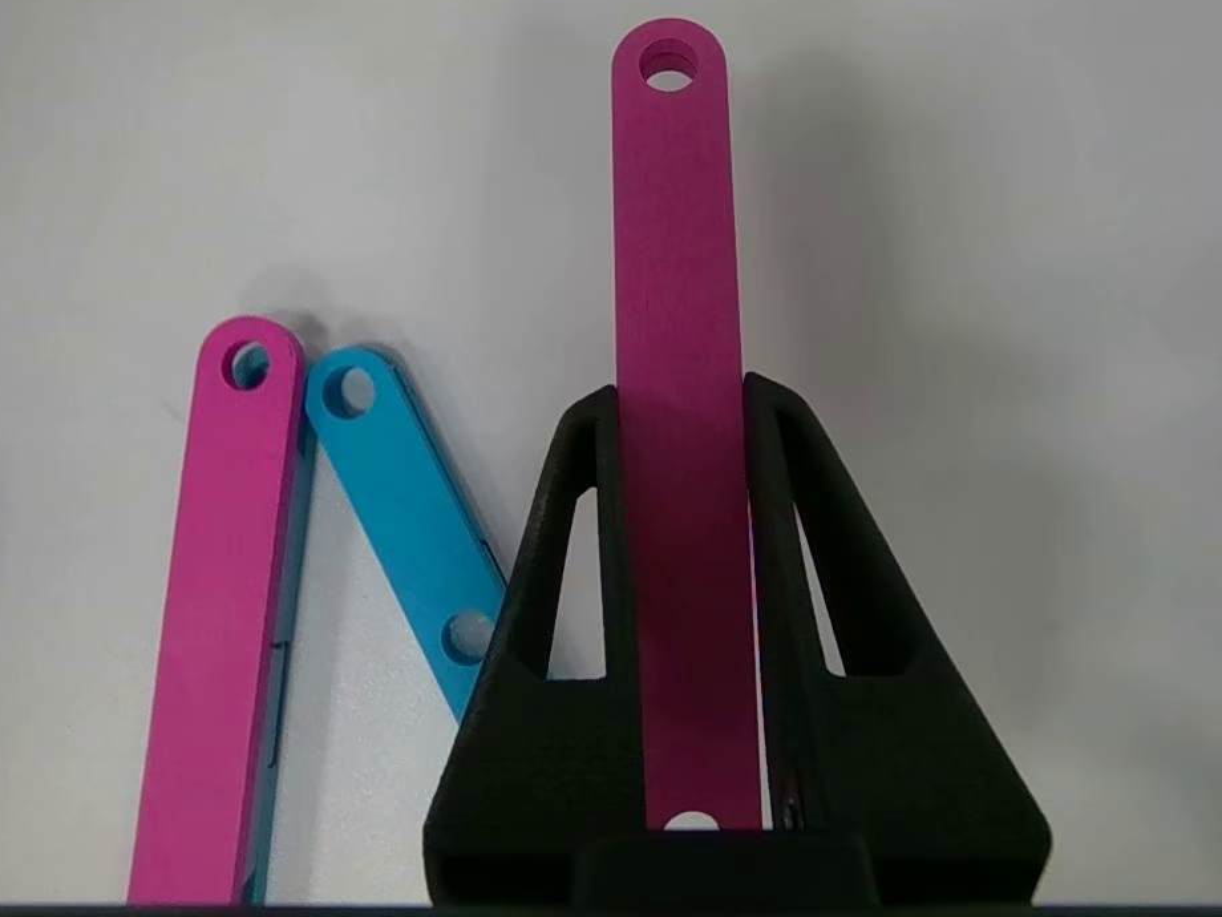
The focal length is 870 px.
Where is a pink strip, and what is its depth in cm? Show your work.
Pixel: (675, 221)
Opposite edges: (662, 20), (700, 811)
Size in pixels = √((700 - 662)² + (811 - 20)²) = 792 px
True size ≈ 11.6 cm
Distance = focal length · true size / size in pixels = 870 · 11.6 / 792 = 12.7 cm
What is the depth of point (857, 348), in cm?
16.1
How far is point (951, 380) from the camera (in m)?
0.159
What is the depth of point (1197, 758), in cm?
14.9
